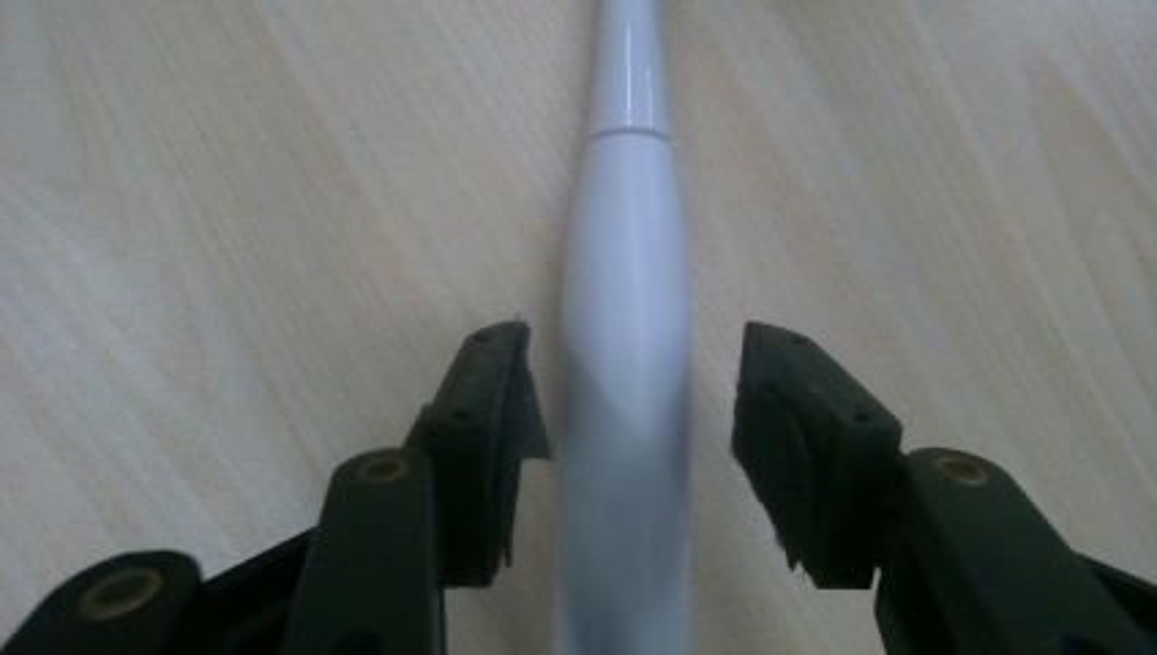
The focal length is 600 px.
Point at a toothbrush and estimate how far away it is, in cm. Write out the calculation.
Position in the image: (620, 604)
Edge pixels: (563, 327), (686, 327)
Size in the image = 686 - 563 = 123 px
Actual size ≈ 2.4 cm
Depth = focal length · actual size / size in the image = 600 · 2.4 / 123 = 11.7 cm
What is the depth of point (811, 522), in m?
0.073
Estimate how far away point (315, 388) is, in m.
0.121
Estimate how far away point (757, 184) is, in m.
0.133
